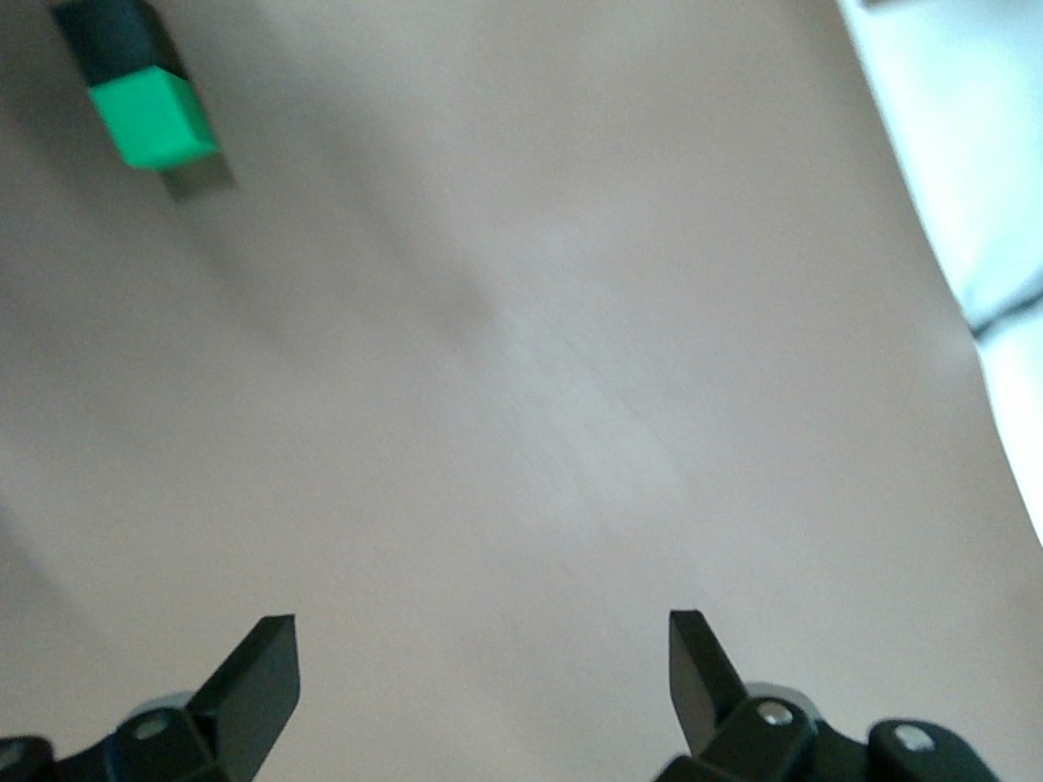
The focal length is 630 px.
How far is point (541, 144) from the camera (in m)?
0.353
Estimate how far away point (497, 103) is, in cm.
34.5
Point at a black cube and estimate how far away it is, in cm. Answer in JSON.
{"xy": [113, 35], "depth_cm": 28.5}
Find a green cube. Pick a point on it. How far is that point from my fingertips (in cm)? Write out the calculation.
Where the fingertips would meet: pixel (484, 623), depth ≈ 16.4 cm
Green cube: pixel (154, 119), depth ≈ 29.2 cm
Ahead = object depth - fingertip depth = 29.2 - 16.4 = 12.8 cm
Right of the fingertips ≈ -16.3 cm
Down from the fingertips ≈ -18.8 cm
Total distance = sqrt(ahead^2 + right^2 + down^2) = sqrt(12.8^2 + (-16.3)^2 + (-18.8)^2) = 28.0 cm
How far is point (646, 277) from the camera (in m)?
0.379
